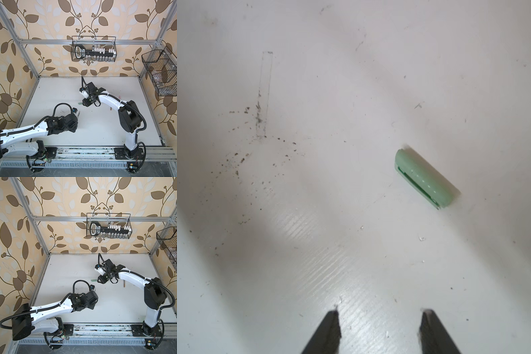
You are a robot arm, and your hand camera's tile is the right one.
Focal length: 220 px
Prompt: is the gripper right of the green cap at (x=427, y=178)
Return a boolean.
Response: False

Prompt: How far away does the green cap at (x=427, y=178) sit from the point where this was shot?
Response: 18.5 centimeters

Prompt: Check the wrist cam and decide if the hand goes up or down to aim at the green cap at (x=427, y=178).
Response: Up

